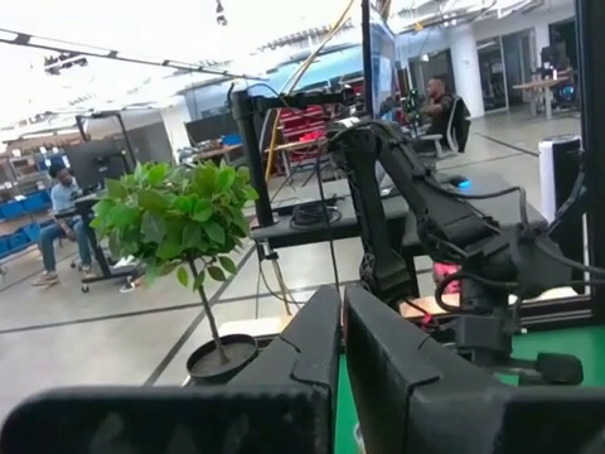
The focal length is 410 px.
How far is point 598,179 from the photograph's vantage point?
0.61 meters

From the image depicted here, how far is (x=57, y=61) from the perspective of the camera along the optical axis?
4.64 meters

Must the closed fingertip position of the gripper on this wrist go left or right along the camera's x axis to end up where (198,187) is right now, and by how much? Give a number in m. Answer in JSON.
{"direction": "left", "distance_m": 0.142}

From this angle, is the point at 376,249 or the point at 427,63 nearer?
the point at 376,249

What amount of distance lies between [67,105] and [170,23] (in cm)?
162.0

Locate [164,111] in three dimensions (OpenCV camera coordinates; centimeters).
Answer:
(-174.9, -146.1, 517.7)

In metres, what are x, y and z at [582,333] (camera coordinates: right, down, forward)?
(0.471, 0.179, 0.676)

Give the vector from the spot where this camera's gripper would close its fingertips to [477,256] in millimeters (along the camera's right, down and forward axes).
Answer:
(196, 15, 371)

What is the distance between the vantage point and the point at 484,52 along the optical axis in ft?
16.27

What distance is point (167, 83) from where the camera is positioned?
201.10 inches

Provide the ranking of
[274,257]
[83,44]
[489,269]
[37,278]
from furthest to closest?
1. [37,278]
2. [83,44]
3. [274,257]
4. [489,269]

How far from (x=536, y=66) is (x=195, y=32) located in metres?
4.05

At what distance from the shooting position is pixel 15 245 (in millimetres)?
4821

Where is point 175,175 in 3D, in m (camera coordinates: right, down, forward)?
(-0.164, -0.066, 0.528)

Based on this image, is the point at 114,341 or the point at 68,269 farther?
the point at 68,269

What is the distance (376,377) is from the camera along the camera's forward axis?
0.07 metres

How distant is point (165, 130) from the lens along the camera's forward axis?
5.09 m

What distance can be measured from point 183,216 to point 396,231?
712 mm

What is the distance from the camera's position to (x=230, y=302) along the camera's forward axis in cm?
307.6

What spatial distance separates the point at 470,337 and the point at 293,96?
96.2 cm

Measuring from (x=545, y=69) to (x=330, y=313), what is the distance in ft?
19.47

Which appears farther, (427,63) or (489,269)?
(427,63)

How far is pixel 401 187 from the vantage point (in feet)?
1.92

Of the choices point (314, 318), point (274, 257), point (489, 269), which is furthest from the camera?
point (274, 257)

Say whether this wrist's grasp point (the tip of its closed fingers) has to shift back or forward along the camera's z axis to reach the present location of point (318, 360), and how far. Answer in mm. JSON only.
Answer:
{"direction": "back", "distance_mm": 44}

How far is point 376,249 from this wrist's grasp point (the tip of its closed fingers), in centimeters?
60.3

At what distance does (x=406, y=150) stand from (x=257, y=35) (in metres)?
4.79
